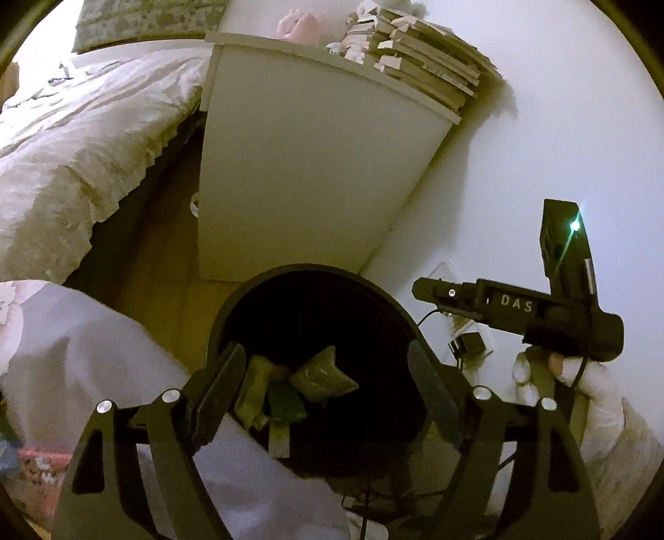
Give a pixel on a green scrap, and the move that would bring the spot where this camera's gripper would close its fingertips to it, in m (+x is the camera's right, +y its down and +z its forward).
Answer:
[286, 403], offset (-0.071, 0.187, 0.279)

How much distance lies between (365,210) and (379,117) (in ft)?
0.908

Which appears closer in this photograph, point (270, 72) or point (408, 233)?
point (270, 72)

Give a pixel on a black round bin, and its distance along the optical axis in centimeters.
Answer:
[315, 272], 34.0 centimeters

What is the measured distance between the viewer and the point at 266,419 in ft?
1.250

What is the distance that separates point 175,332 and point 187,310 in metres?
0.084

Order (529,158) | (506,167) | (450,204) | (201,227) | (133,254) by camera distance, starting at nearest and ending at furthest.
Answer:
(529,158) < (506,167) < (450,204) < (201,227) < (133,254)

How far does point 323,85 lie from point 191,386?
53.5cm

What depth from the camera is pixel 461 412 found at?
0.066 meters

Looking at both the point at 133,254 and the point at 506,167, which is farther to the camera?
the point at 133,254

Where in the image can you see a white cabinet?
[299,174]

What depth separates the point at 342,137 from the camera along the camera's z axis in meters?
0.512

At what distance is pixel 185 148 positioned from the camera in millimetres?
1214

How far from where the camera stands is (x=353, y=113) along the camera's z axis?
465mm

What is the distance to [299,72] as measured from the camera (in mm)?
374

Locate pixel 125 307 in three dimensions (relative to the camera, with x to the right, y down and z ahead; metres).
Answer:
(-0.624, 0.093, 0.605)

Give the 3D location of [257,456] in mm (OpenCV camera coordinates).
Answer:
(-44, 112, 127)

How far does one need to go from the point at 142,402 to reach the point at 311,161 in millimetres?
565

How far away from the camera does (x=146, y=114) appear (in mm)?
548

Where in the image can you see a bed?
(83, 137)

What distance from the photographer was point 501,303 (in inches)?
5.12
